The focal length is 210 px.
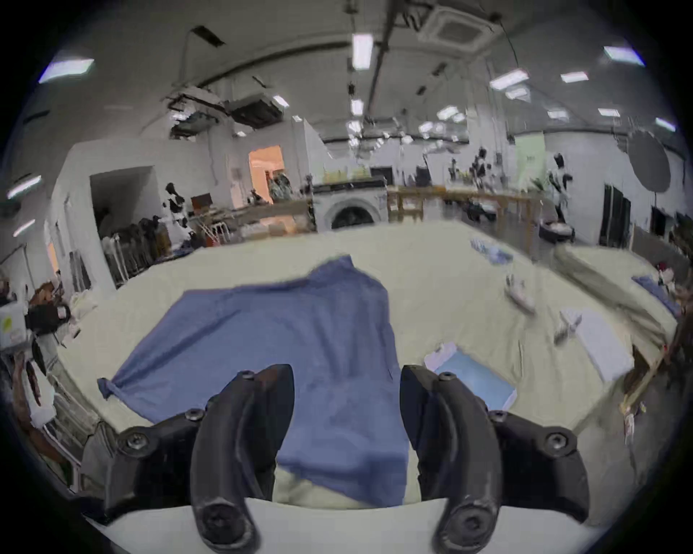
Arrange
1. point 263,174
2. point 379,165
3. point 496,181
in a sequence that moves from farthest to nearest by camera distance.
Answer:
point 379,165
point 263,174
point 496,181

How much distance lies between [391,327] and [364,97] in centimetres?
799.1

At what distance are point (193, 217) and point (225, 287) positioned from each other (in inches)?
190.94

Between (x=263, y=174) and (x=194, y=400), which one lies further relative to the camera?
(x=263, y=174)

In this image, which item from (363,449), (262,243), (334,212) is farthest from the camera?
(334,212)

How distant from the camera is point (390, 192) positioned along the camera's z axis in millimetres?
1539

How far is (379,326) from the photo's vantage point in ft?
1.23

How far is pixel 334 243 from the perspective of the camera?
932 mm

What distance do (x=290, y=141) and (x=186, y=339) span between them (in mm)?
6771

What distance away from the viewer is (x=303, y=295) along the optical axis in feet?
1.69

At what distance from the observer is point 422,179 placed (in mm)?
1929

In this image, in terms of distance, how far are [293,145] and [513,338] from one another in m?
6.92

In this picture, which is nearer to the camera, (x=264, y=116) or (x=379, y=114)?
(x=264, y=116)

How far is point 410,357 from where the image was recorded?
0.31 meters

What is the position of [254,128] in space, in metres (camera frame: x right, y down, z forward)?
(-2.926, -4.739, 4.973)

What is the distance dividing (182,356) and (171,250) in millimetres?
4083

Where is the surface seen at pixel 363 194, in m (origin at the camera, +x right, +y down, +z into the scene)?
(0.133, -0.649, 1.519)

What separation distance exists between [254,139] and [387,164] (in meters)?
5.04

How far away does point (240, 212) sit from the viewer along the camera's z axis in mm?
1653

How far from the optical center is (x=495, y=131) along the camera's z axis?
4.17m

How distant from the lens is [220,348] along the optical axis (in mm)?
359

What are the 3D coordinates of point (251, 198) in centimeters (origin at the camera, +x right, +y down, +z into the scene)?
(-178.6, -148.7, 342.0)
